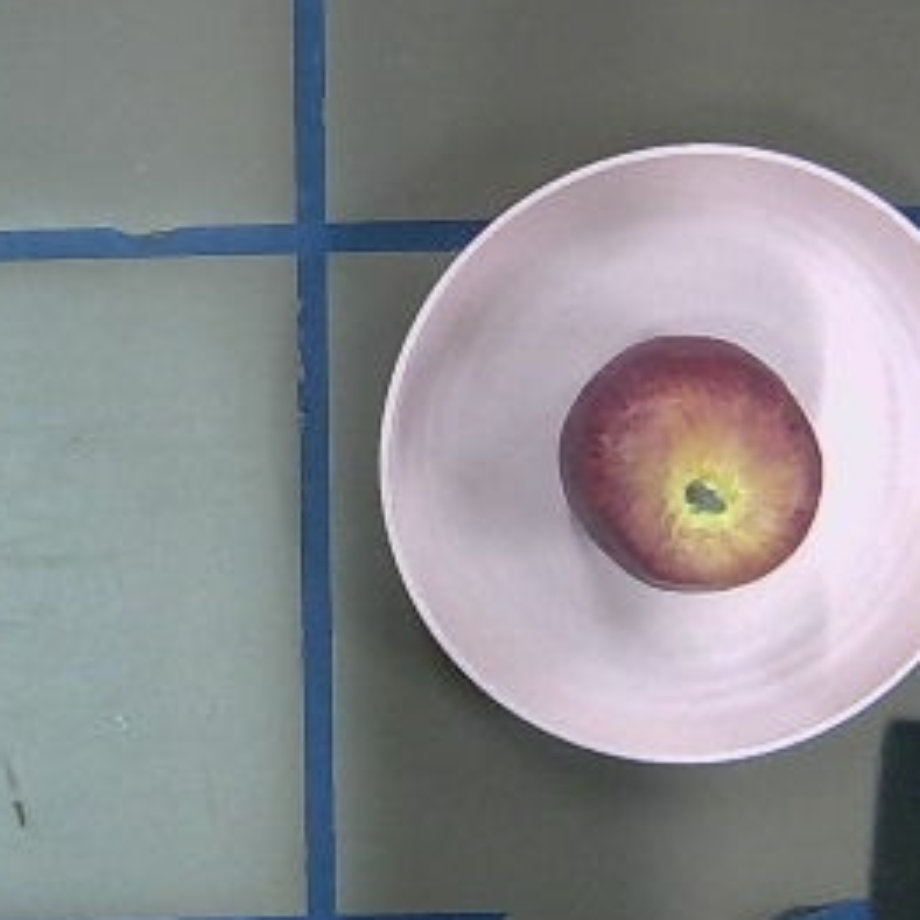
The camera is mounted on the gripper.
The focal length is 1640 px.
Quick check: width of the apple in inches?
Approx. 3 in
